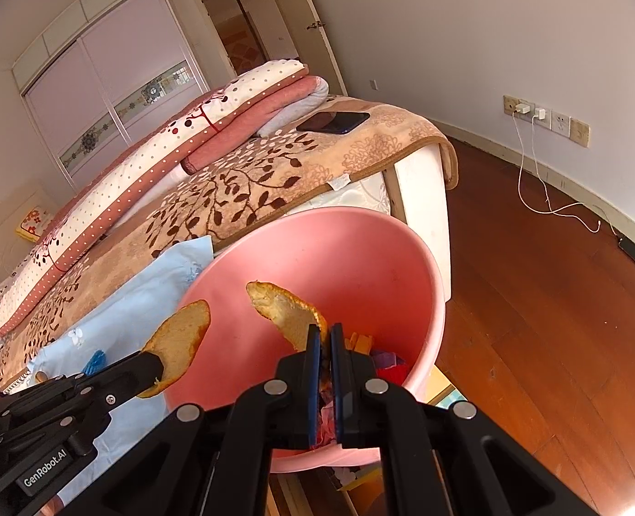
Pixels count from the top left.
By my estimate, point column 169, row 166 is 56 centimeters from the camera.
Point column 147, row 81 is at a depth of 180 centimeters.
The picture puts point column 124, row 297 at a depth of 35 centimeters.
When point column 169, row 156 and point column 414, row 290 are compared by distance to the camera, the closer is point column 414, row 290.
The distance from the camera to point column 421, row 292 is 19 centimeters.
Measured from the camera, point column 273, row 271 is 29 centimeters away.
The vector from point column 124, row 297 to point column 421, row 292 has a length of 39 centimeters.
